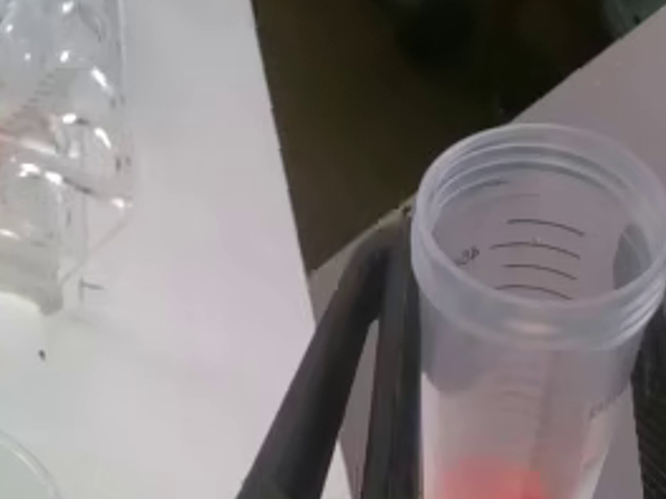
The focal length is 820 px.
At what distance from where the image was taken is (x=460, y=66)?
355.9 centimetres

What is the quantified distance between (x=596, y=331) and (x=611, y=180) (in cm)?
2.7

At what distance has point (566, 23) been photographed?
3.394m

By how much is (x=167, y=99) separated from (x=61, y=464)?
268 mm

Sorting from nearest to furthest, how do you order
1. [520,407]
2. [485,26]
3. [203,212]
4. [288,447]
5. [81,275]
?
[288,447]
[520,407]
[81,275]
[203,212]
[485,26]

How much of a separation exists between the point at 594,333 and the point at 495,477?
0.034m

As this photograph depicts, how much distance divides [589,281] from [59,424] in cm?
27.5

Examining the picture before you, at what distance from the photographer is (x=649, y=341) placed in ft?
0.347

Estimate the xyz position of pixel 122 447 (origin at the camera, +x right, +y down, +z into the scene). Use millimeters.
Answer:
(-88, 85, 361)

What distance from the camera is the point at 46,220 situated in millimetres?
354

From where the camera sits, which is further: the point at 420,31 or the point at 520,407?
the point at 420,31

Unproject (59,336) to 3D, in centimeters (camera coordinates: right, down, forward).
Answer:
(-11.6, 3.8, 37.3)

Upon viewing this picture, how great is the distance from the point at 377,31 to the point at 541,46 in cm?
75.2

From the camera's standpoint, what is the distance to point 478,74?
358.0cm

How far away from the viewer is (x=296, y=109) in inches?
95.92

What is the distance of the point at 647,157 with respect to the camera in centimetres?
111.1

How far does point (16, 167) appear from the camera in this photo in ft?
1.105

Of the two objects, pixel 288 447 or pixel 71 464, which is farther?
pixel 71 464

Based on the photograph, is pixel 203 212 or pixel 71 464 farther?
pixel 203 212

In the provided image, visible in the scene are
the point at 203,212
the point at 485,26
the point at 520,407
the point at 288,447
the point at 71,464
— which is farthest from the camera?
the point at 485,26

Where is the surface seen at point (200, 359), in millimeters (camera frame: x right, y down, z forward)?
(-64, 56, 422)

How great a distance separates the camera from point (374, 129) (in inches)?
107.96

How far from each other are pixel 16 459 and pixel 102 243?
0.417ft
